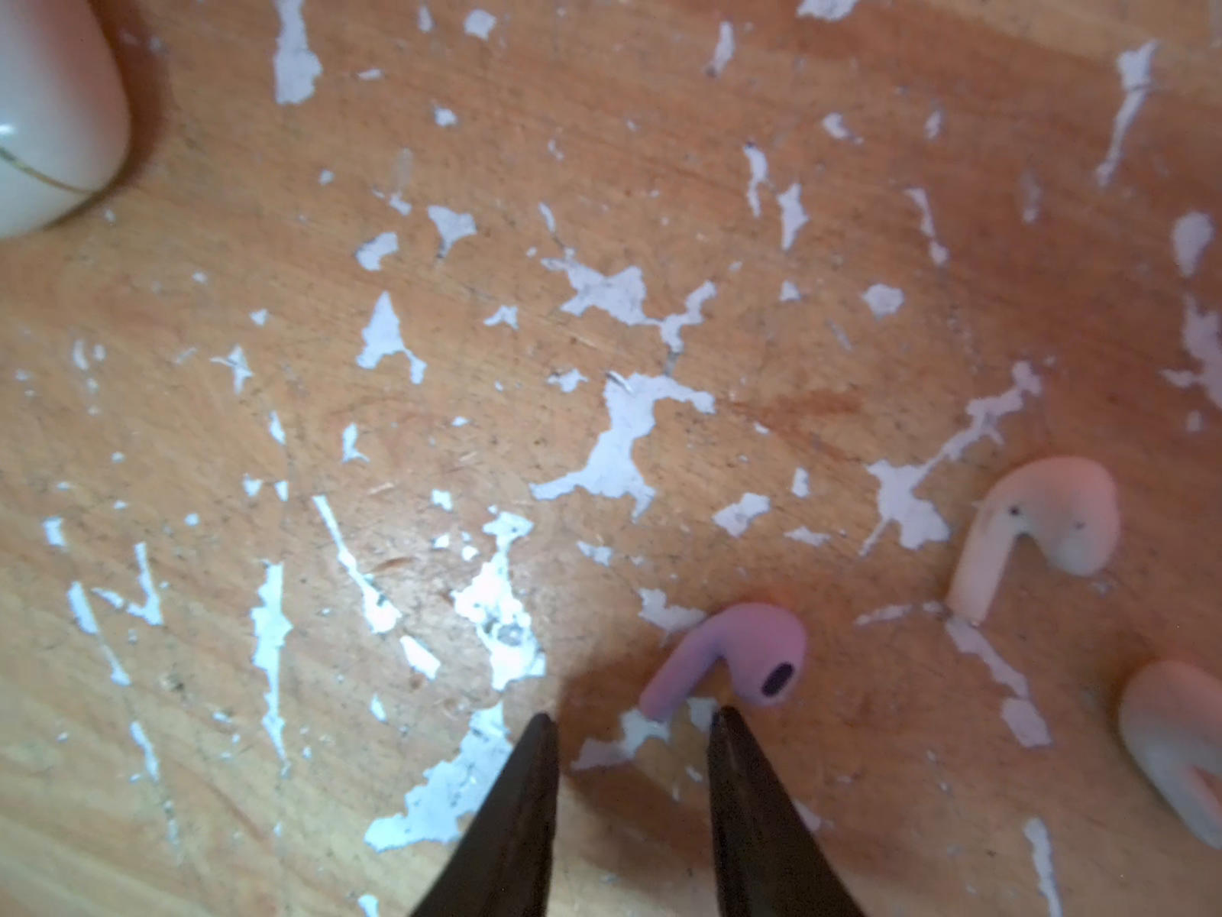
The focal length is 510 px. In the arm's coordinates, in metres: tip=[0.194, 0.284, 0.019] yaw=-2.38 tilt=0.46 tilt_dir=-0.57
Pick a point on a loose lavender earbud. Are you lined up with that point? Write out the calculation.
Loose lavender earbud: pixel (731, 659)
Where the gripper would land: (633, 722)
Gap right in the picture: about 0.017 m
Gap up in the picture: about 0.014 m
Picture right, in the arm's axes = (cos(yaw), sin(yaw)) = (cos(-2.38), sin(-2.38)) = (-0.724, -0.690)
Picture up, in the arm's axes = (-sin(yaw), cos(yaw)) = (0.690, -0.724)
Move = gap right * picture right + gap up * picture up = 0.017 * (-0.724, -0.690) + 0.014 * (0.690, -0.724) = (-0.003, -0.022) m
Goal = tip + move = (0.194, 0.284) + (-0.003, -0.022) = (0.191, 0.262) m
Distance to move = sqrt((-0.003)^2 + (-0.022)^2) = 0.022 m
Lined up (within 0.02 m)? 0.022 >= 0.02, so no
